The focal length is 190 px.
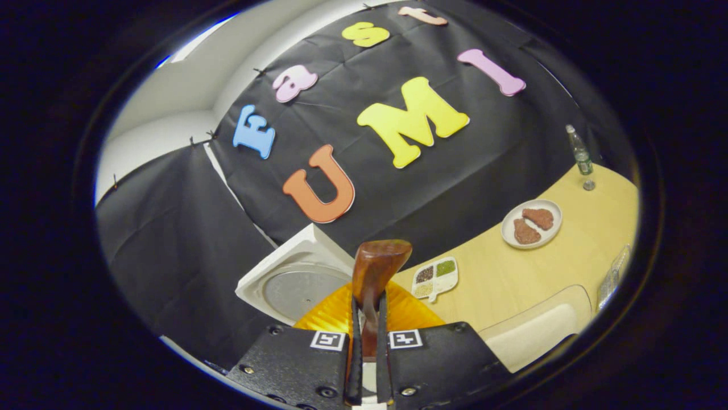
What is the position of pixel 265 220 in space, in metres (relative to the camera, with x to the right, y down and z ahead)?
(-0.484, 0.067, 0.775)

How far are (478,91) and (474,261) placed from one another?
70.6 cm

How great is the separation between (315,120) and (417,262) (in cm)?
81.5

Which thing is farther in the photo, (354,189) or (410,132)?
(354,189)

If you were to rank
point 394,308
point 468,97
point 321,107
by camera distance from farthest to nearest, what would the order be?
point 321,107 → point 468,97 → point 394,308

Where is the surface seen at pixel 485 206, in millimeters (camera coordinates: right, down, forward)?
(472, -6, 599)

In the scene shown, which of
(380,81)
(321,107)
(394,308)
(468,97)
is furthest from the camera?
(321,107)

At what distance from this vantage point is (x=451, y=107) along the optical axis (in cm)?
51.6

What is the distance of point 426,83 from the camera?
0.504 m

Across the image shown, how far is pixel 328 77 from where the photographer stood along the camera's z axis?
57.3cm

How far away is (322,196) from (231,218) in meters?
0.442

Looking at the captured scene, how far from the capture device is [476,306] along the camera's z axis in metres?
0.324

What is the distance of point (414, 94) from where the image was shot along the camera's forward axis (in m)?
0.536

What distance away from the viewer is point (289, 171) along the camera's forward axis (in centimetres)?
71.6

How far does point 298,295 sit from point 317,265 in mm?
79

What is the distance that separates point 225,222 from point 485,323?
100.6 cm

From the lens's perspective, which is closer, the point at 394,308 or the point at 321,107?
the point at 394,308

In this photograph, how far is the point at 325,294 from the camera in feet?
0.743

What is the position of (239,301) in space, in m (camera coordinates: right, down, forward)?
(-0.620, 0.516, 0.604)

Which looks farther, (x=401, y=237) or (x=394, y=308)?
(x=401, y=237)

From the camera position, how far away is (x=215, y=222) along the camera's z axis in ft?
2.045

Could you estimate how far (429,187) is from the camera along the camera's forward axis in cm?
63.7

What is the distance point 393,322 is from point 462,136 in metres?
0.681
